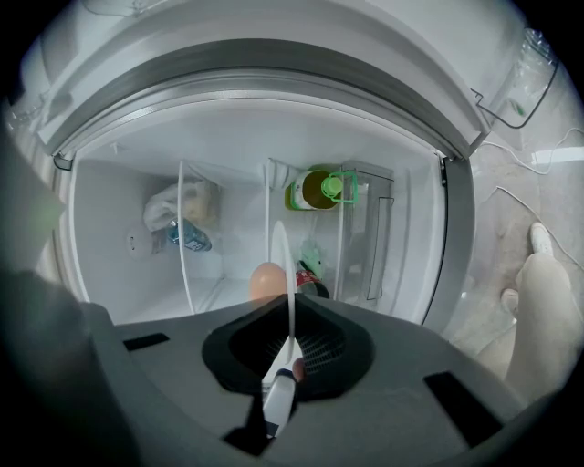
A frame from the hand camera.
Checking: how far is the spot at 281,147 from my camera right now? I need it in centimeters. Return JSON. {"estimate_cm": 23.4}
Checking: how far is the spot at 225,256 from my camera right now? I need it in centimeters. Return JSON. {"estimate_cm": 55.3}
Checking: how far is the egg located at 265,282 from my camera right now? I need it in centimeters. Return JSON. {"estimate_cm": 13.6}
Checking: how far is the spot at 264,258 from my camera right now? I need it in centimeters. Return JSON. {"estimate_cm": 58.3}
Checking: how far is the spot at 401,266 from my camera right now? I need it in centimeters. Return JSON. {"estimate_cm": 28.0}
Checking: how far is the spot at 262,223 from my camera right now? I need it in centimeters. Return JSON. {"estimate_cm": 56.9}
